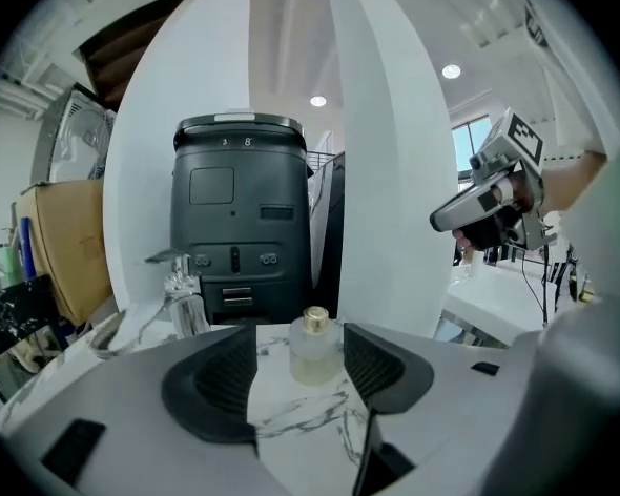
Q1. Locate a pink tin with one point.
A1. no pink tin visible

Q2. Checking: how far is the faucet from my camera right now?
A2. around 134 millimetres

